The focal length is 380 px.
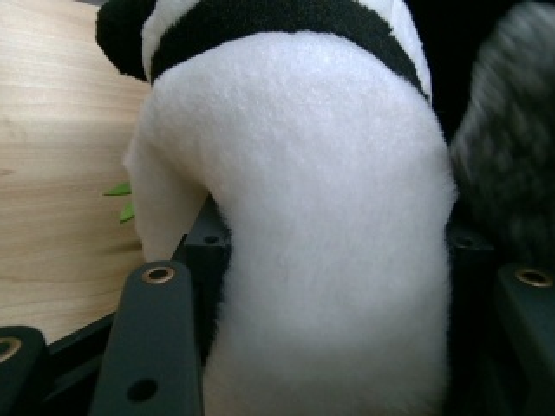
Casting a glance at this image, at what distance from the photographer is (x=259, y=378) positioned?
7.6cm

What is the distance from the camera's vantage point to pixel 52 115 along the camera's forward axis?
23.8 cm

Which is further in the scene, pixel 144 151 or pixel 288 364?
pixel 144 151

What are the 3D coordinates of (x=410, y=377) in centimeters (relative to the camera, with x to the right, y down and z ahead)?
(2.7, 3.4, 7.5)

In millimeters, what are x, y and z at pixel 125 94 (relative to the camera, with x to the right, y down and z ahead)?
(-114, -85, 284)

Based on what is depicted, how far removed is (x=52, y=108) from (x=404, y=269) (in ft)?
0.817

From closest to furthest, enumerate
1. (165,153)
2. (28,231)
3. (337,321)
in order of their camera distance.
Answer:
(337,321)
(165,153)
(28,231)

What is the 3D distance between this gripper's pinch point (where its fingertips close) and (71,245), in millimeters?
142

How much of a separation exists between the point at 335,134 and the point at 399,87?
19 millimetres

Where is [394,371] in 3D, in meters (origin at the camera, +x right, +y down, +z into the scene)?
(0.023, 0.033, 0.074)

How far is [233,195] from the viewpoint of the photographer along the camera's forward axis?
8.2 cm

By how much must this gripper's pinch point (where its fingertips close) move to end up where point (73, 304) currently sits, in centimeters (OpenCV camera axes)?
(-10.7, 3.8, 6.4)

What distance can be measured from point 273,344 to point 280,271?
14 millimetres

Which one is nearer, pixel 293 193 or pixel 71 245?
pixel 293 193

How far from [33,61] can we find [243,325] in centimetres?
27.0

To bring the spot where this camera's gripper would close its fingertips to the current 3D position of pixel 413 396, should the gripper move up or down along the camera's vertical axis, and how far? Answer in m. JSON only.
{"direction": "down", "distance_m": 0.031}

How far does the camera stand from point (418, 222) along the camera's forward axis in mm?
77

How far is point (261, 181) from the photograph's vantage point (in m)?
0.078

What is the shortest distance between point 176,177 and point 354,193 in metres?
0.048

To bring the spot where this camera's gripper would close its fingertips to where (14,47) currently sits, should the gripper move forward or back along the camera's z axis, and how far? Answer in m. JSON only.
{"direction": "forward", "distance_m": 0.142}

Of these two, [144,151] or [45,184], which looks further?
[45,184]

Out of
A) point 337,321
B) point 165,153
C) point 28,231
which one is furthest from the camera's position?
point 28,231

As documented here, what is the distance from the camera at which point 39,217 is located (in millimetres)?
193

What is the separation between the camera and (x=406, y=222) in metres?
0.076

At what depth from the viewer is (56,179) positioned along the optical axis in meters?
0.212

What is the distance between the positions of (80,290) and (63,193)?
6.0cm

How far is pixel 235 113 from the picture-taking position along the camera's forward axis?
81 millimetres
